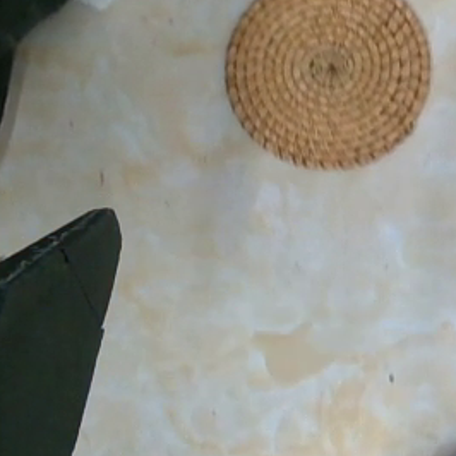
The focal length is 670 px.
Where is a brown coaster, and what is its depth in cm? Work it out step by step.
Pixel: (328, 52)
Edge pixels: (227, 69), (429, 69)
Apparent size = 429 - 227 = 202 px
Actual size: about 10.6 cm
Depth = focal length * actual size / apparent size = 670 * 10.6 / 202 = 35.2 cm
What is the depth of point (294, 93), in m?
0.350
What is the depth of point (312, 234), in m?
0.345
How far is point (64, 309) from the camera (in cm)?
11.8
